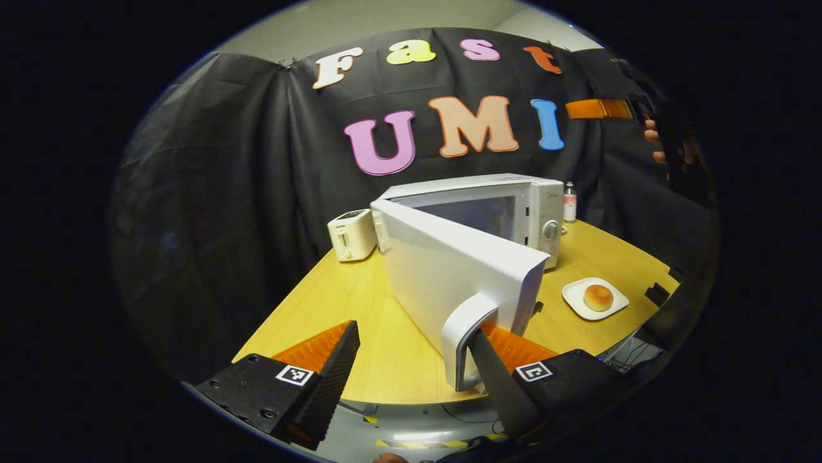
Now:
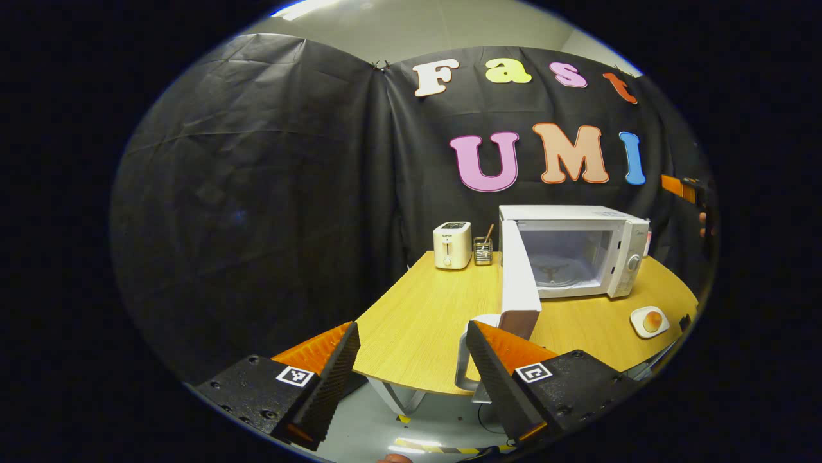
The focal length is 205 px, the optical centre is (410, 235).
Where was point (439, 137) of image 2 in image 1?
[335, 127]
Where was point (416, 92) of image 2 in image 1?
[314, 85]
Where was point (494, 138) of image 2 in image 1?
[388, 119]
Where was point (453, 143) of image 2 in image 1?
[347, 130]
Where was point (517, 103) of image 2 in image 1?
[416, 82]
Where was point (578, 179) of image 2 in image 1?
[482, 149]
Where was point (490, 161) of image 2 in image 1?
[385, 143]
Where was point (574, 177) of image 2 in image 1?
[478, 148]
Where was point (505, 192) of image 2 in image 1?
[404, 173]
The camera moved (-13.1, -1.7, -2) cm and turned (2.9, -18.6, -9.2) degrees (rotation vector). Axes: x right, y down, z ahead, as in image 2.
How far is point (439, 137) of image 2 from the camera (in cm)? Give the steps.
In image 1: (335, 127)
Lens distortion: too large to triangulate
Estimated depth ≈ 85.3 cm
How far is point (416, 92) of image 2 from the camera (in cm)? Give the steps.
In image 1: (314, 85)
Lens distortion: too large to triangulate
Estimated depth ≈ 82.3 cm
